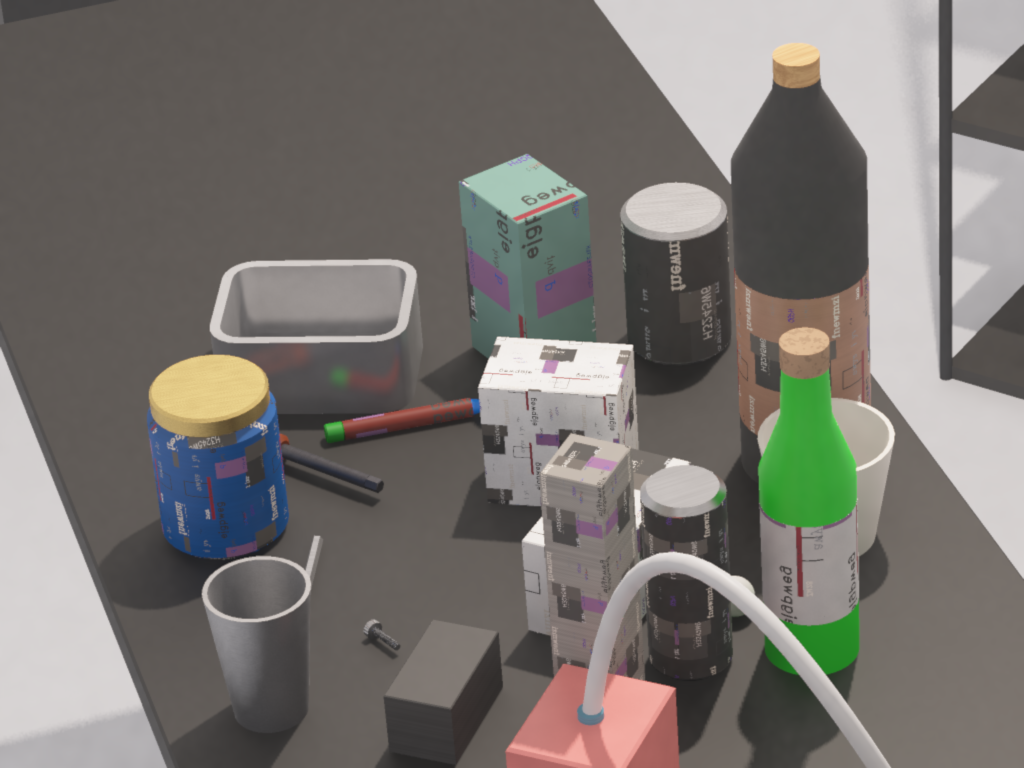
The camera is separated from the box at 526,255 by 2.65 metres.
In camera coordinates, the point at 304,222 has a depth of 2.92 metres.
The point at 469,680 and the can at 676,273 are 0.42 metres apart.
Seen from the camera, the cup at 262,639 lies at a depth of 2.36 metres.
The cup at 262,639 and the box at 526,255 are 0.41 metres apart.
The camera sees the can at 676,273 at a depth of 2.68 metres.
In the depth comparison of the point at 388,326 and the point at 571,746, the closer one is the point at 571,746.
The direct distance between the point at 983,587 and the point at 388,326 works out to 0.51 metres.
